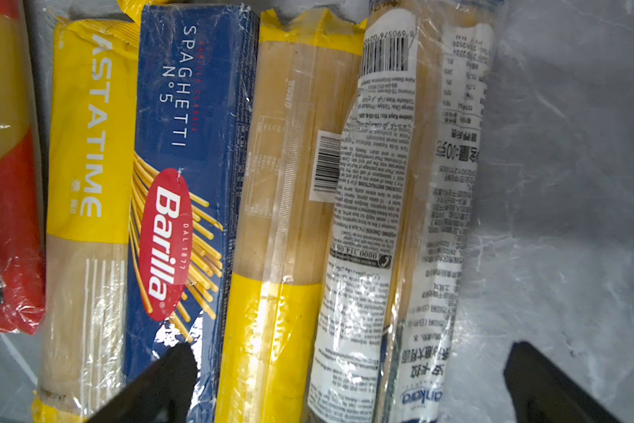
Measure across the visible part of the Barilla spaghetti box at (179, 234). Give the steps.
Real size: about 6.6 cm
Edge pixels: (129, 230), (234, 239)
Size in the image = sqrt((234 - 129)^2 + (239 - 230)^2) = 105 px
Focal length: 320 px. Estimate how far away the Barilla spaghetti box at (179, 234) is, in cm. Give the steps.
Distance = focal length * real size / size in the image = 320 * 6.6 / 105 = 20.1 cm
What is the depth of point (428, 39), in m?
0.17
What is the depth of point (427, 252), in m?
0.17
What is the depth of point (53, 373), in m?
0.21
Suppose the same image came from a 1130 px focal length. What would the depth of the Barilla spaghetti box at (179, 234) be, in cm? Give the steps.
Distance = focal length * real size / size in the image = 1130 * 6.6 / 105 = 71.0 cm
